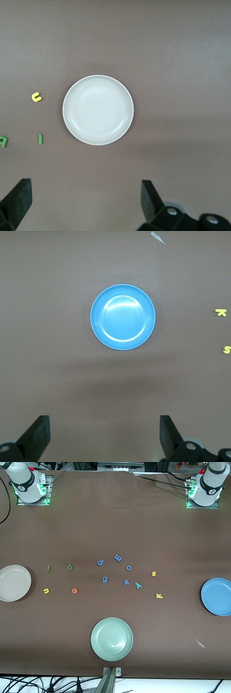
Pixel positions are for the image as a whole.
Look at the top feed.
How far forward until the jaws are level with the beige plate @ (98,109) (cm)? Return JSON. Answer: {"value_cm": 38.1}
